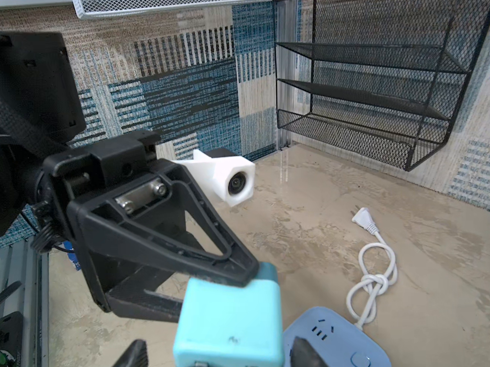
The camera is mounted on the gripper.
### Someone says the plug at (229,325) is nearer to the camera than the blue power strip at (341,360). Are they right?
yes

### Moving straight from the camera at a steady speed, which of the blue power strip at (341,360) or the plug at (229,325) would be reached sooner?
the plug

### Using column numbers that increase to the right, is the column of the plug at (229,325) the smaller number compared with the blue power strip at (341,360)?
yes

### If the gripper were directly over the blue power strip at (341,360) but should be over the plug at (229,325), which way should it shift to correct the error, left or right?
left

